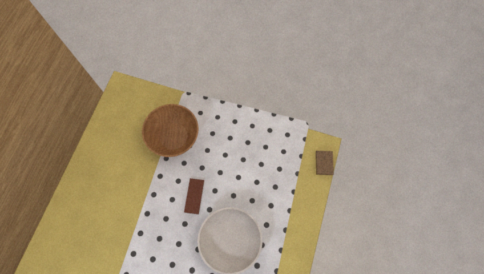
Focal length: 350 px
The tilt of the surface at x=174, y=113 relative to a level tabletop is 57°.
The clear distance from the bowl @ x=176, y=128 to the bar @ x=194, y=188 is 2 inches.
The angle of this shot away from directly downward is 19°.
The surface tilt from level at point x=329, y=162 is 0°.
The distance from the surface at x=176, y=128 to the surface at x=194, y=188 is 6 inches.
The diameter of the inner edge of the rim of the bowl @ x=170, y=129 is 5 inches.
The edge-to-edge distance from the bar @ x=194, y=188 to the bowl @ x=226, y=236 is 1 inch.
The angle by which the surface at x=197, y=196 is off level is 1°.
